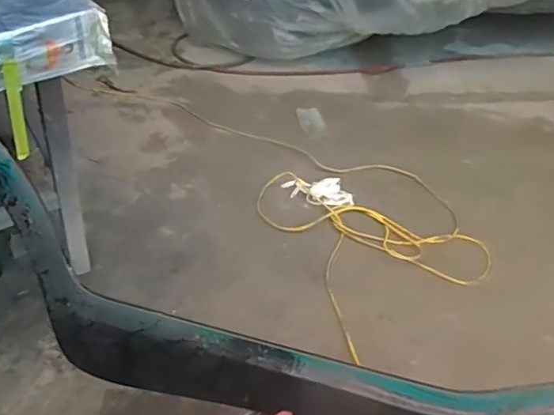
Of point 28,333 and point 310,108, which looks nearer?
point 28,333

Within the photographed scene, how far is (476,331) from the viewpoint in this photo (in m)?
1.173

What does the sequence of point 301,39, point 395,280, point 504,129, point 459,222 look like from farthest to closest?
point 301,39 > point 504,129 > point 459,222 > point 395,280

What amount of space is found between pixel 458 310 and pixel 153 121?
119.9cm

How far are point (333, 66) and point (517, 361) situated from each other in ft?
4.811

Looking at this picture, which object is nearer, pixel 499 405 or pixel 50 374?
pixel 499 405

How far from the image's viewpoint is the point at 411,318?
120.9 centimetres

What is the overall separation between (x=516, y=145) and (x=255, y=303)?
106.2 cm

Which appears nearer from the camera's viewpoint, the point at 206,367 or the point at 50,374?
the point at 206,367

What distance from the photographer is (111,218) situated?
4.652 feet

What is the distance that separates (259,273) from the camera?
1.261m

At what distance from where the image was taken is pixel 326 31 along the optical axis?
205.4 cm

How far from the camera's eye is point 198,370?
635 millimetres

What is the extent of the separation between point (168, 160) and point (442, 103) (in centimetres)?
94.9

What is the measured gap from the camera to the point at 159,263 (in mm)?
1292

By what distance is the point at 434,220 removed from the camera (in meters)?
1.527

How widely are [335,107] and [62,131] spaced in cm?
110.3

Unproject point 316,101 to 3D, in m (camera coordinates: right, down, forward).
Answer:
(0.133, -0.374, 1.942)

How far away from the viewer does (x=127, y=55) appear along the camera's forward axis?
7.562 ft

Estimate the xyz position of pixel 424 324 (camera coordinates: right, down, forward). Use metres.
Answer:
(0.315, 0.254, 1.193)

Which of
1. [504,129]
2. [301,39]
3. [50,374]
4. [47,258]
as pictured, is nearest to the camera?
[47,258]

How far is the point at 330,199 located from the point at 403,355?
513mm

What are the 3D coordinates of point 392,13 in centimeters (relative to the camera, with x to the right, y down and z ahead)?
(37.9, -65.0, 188.4)
